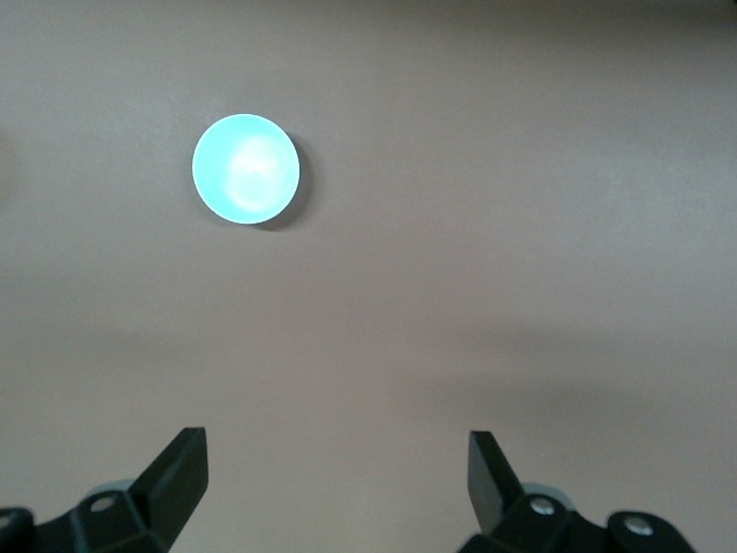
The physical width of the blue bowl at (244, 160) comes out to 4.7 inches.
